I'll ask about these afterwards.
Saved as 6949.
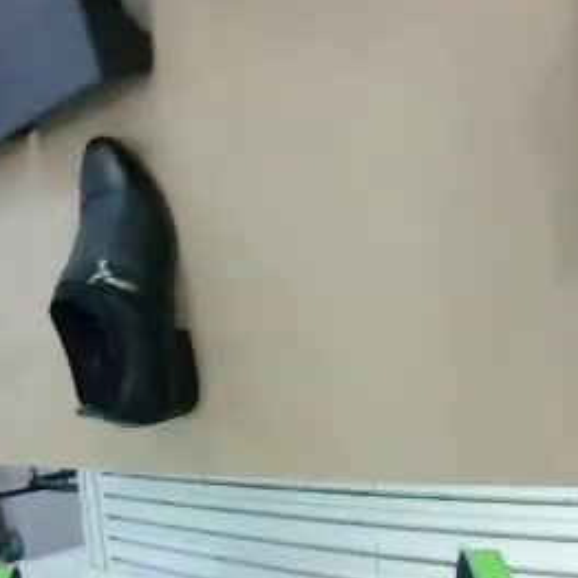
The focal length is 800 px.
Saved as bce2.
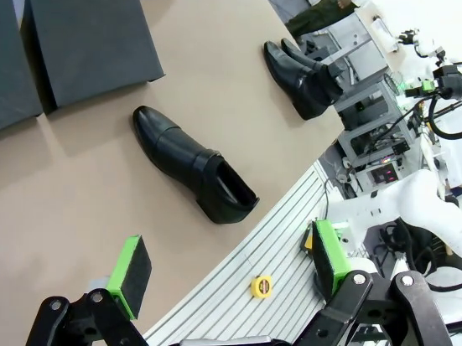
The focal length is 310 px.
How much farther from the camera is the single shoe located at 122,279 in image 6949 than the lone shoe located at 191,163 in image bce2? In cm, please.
16.2
